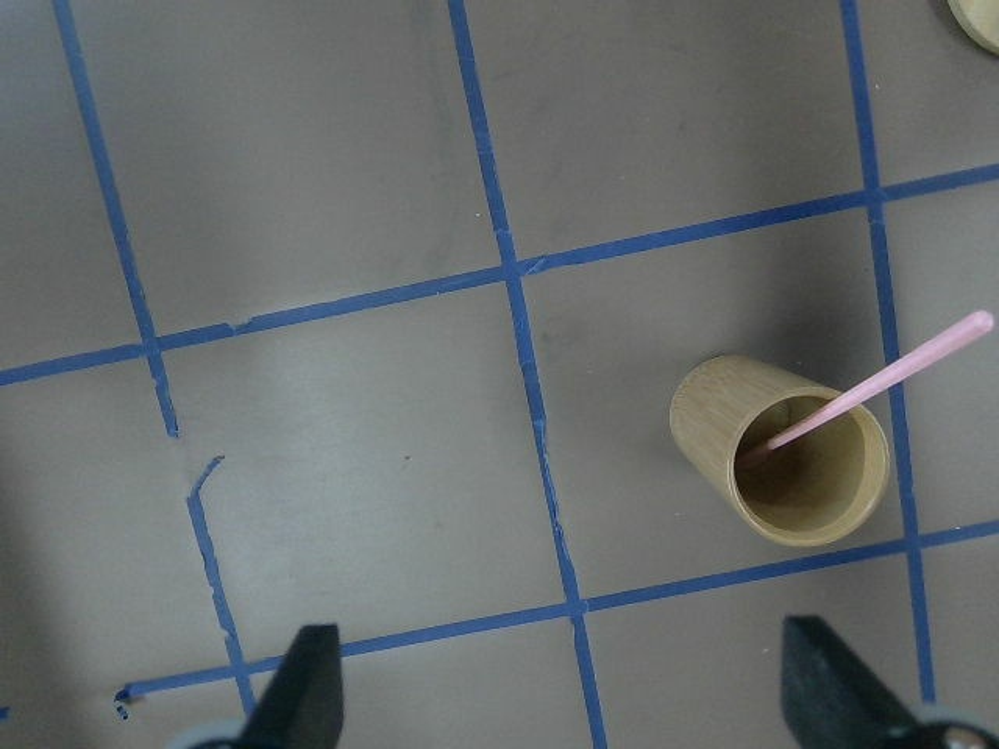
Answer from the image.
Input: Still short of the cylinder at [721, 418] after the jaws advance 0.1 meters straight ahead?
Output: Yes
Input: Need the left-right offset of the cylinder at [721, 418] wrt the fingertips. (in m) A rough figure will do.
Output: right 0.10
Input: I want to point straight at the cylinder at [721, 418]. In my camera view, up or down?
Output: up
